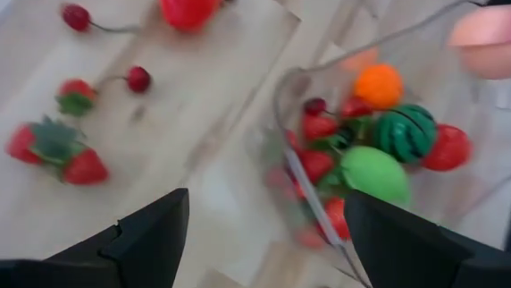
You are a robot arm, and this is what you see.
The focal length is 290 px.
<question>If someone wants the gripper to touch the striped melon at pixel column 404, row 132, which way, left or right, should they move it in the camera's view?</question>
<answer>right</answer>
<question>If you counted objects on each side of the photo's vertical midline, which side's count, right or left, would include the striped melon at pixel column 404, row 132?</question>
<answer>right</answer>
